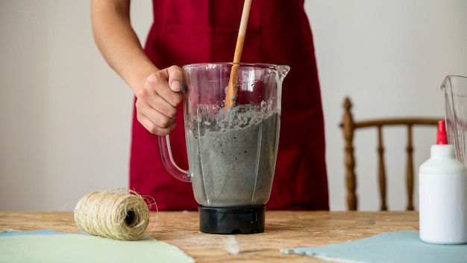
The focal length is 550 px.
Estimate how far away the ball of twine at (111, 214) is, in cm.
72.7
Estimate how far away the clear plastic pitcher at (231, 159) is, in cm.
77.1
